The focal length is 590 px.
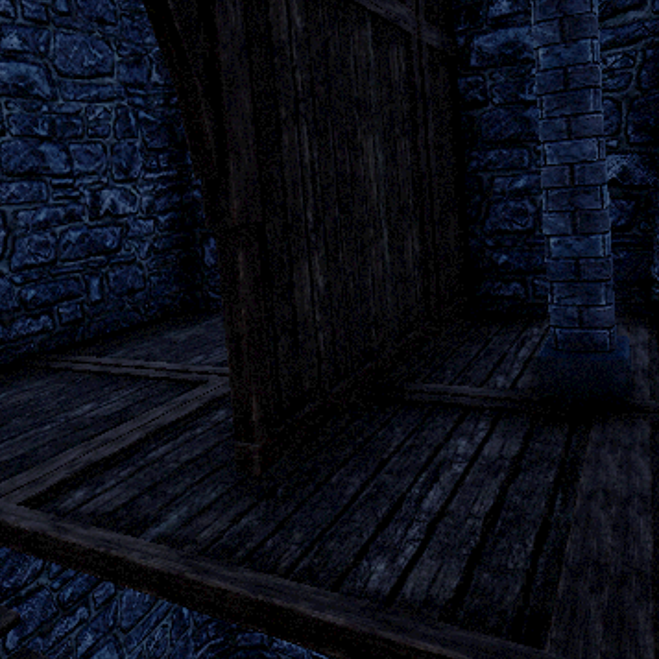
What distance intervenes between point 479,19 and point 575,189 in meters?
3.58

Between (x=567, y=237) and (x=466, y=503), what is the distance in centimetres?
183

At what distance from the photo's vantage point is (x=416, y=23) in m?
5.11

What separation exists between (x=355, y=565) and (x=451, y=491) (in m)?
0.75

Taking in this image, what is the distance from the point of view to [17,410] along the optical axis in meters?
5.03

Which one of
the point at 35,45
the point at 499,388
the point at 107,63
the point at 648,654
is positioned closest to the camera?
the point at 648,654

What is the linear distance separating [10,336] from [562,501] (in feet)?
19.0

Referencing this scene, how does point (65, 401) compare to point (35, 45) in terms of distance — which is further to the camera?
point (35, 45)

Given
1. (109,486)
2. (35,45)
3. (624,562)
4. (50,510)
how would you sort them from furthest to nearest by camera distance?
(35,45), (109,486), (50,510), (624,562)

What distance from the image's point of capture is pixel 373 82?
4401 millimetres

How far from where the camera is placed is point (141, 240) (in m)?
7.97

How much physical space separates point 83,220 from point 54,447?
3825mm

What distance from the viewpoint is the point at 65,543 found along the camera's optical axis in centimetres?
301

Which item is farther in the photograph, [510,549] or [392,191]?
[392,191]

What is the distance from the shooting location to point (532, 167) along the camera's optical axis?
20.7 ft

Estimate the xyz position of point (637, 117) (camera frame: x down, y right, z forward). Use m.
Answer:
(-2.17, 3.14, 5.73)

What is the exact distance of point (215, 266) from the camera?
28.5 ft

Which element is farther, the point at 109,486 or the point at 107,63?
the point at 107,63

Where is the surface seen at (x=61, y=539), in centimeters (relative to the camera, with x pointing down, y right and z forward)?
(97, -127, 301)

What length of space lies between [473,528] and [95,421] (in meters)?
3.00

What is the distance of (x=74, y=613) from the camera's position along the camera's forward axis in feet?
24.9

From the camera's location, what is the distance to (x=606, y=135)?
591cm

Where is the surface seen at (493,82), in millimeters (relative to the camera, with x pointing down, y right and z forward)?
(-2790, 1854, 6269)
